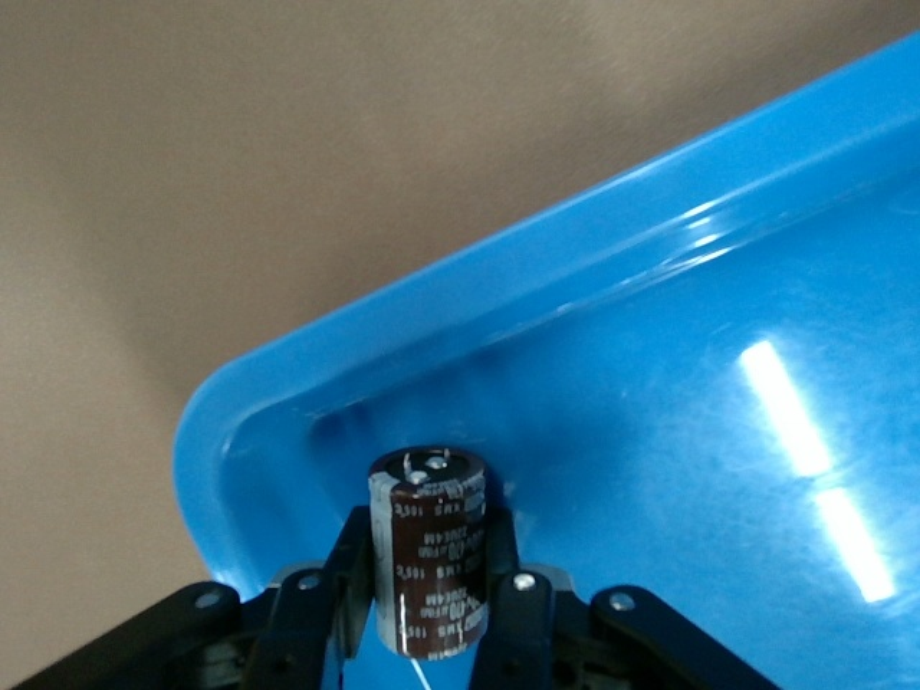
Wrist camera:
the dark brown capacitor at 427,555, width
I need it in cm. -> 2.7
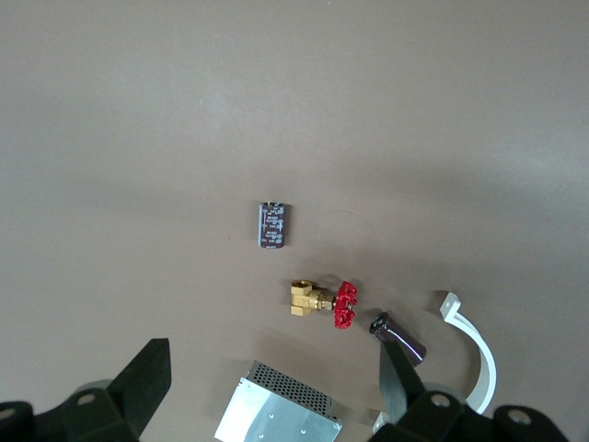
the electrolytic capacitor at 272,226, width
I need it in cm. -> 2.8
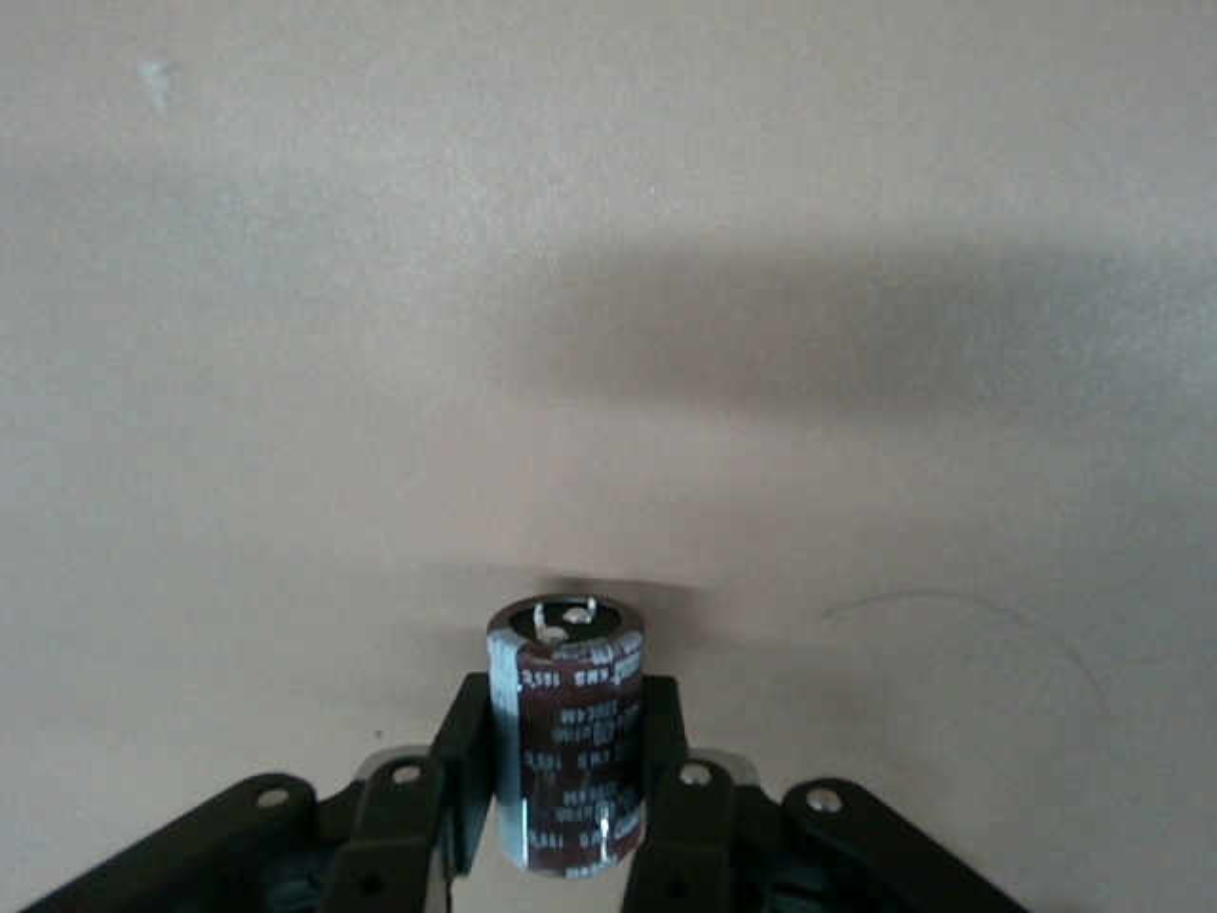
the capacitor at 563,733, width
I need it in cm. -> 2.7
